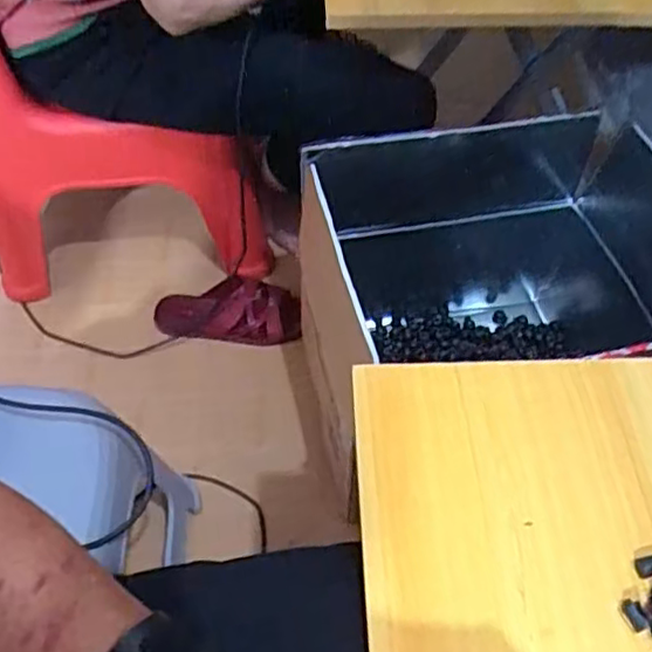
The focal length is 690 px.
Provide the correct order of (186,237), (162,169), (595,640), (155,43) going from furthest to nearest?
1. (186,237)
2. (162,169)
3. (155,43)
4. (595,640)

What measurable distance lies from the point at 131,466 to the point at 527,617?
42.9 centimetres

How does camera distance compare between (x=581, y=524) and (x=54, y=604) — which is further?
(x=581, y=524)

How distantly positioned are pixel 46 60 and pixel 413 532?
0.718 metres

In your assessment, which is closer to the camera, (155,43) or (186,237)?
(155,43)

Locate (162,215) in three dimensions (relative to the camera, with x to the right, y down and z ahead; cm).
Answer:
(-26.9, -18.2, 113.8)

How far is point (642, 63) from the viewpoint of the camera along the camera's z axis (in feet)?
4.134

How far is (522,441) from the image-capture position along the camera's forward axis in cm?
40.0

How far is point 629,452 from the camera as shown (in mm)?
396

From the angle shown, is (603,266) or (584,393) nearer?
(584,393)

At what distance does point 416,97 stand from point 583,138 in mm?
216

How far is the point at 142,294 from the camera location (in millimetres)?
1106

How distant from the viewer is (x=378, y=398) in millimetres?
415

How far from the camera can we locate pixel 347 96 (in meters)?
0.832

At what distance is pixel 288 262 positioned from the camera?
1.178 meters

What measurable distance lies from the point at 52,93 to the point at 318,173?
1.178 ft

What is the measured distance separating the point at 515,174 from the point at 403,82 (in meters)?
0.186

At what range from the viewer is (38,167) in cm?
90.0

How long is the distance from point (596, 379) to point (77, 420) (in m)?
0.442

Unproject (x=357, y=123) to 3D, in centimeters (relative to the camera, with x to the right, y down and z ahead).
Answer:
(4.1, -26.1, 87.6)

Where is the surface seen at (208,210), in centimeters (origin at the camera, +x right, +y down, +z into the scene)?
(-17.8, -17.7, 105.1)

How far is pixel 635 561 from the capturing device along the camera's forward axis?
36.2 centimetres

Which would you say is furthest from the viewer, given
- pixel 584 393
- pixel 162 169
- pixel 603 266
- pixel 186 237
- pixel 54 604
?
pixel 186 237
